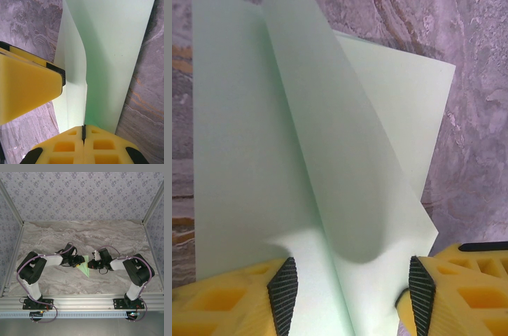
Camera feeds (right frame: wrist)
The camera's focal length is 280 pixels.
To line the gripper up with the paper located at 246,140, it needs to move 2.7 centimetres to the left.
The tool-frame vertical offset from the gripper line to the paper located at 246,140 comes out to 4.8 centimetres up.
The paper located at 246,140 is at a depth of 7.1 centimetres.
